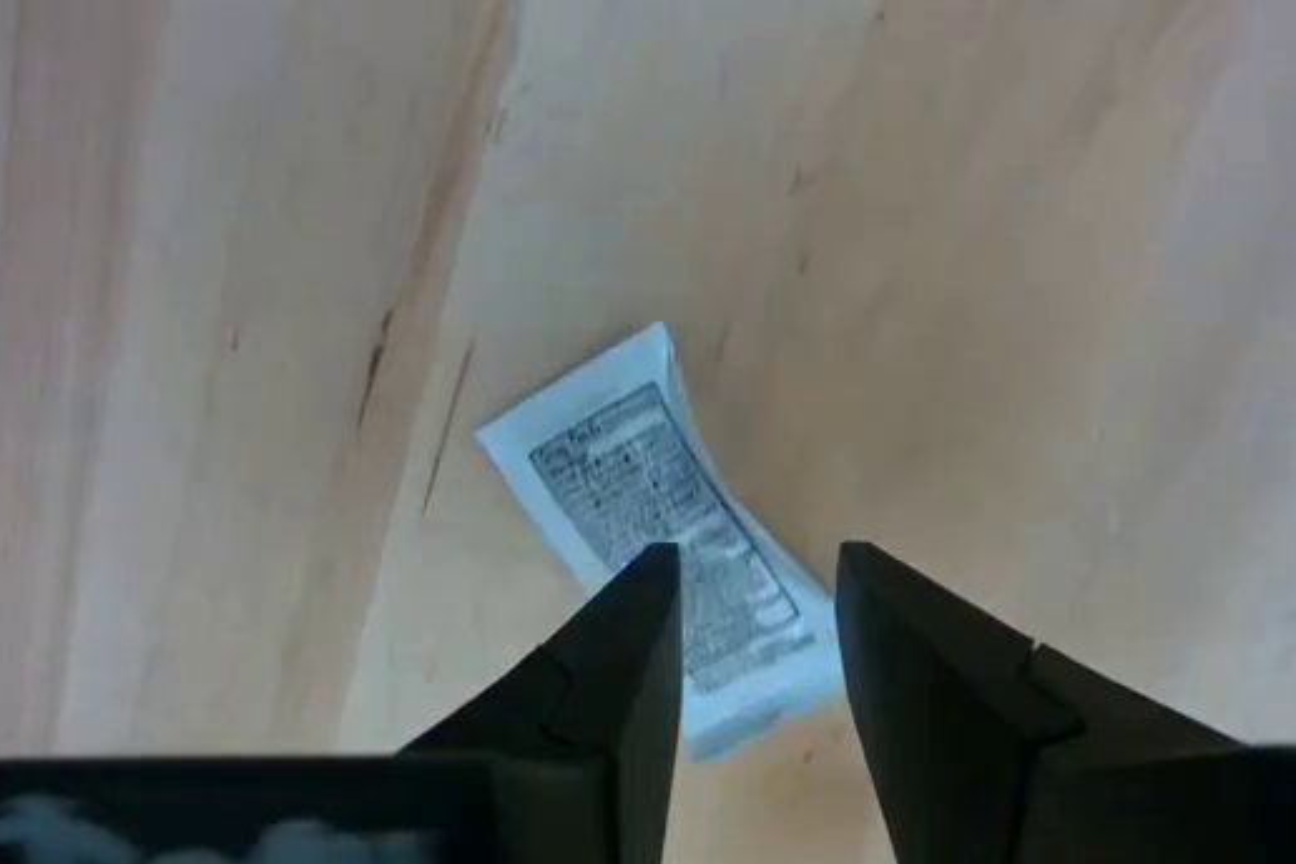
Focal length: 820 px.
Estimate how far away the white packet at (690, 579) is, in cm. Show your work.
Actual size ~ 6.4 cm
Edge pixels: (566, 374), (776, 719)
Apparent size = sqrt((776 - 566)**2 + (719 - 374)**2) = 404 px
Distance from the camera = focal length * actual size / apparent size = 820 * 6.4 / 404 = 13.0 cm
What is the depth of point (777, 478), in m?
0.123
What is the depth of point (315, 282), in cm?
11.5
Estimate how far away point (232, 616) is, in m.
0.130
